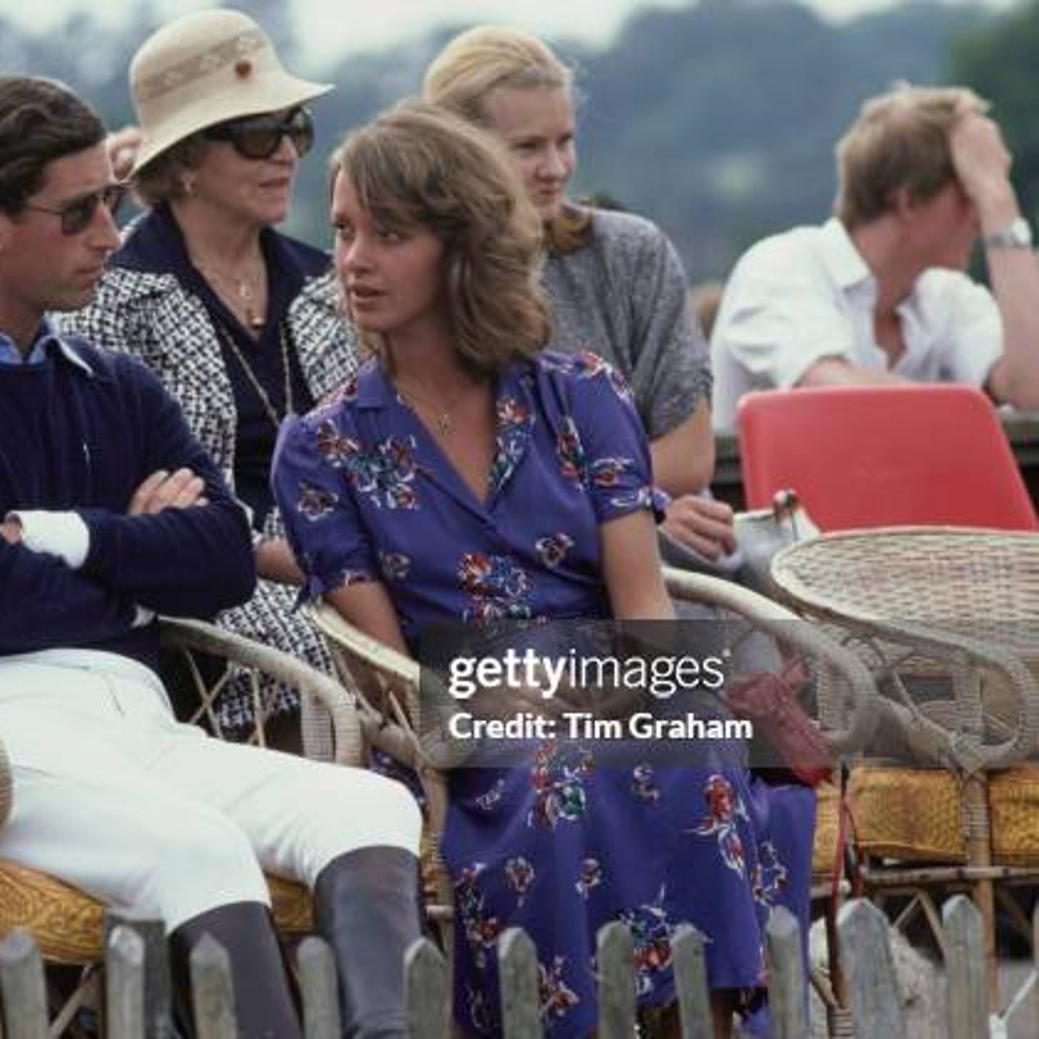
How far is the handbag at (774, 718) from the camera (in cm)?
1189.1
